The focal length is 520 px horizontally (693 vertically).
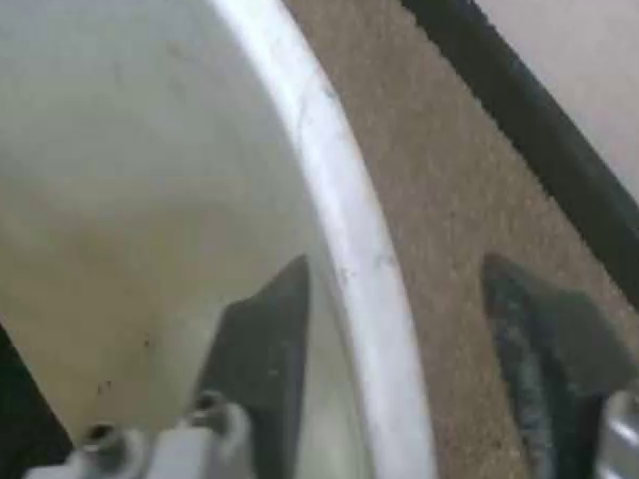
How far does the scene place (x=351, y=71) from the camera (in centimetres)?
42.8

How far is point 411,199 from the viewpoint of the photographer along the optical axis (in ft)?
1.298

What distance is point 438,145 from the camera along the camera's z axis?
1.321ft

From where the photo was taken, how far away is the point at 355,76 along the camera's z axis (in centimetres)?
42.7

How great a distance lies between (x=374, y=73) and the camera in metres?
0.425

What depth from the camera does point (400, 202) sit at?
397mm

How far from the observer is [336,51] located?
1.421 ft
